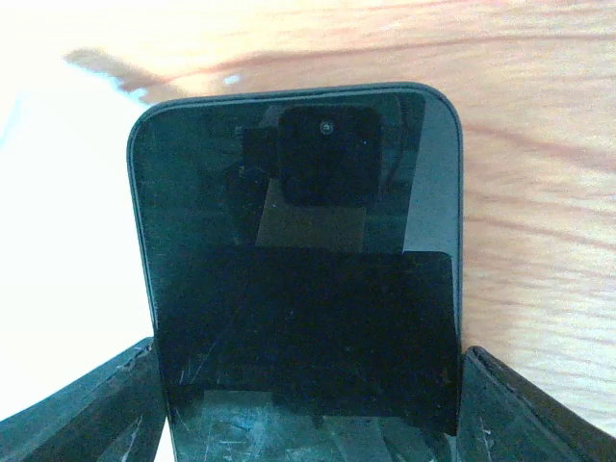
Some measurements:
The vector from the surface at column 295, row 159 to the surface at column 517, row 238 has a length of 5.6 cm.
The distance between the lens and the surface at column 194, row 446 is 9.2 cm.
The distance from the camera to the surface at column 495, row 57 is 8.3 cm.
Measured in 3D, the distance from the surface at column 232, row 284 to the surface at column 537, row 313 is 7.3 cm.
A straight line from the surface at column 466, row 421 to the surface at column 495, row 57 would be 8.4 cm long.
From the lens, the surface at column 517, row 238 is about 8.9 cm away.
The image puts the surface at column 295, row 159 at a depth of 7.6 cm.
